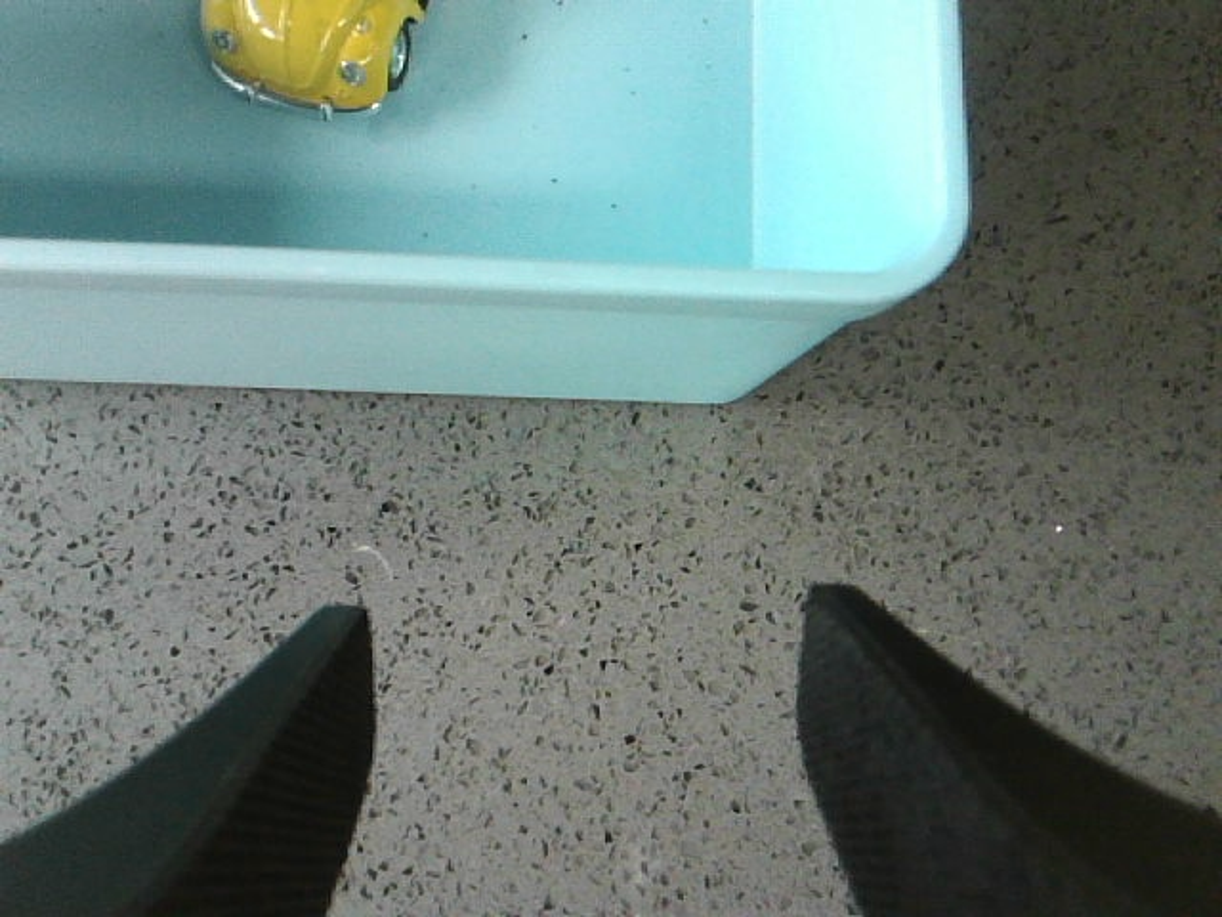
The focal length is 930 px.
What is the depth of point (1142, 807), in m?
0.070
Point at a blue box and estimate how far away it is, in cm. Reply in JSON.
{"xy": [841, 211], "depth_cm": 16.7}
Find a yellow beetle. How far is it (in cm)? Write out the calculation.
Position in the image: (312, 48)
Edge pixels: (210, 59), (407, 59)
Size in the image = 407 - 210 = 197 px
Physical size ~ 4.6 cm
Distance from the camera = focal length * physical size / size in the image = 930 * 4.6 / 197 = 21.7 cm
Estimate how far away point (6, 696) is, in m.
0.206
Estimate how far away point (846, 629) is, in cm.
10.3
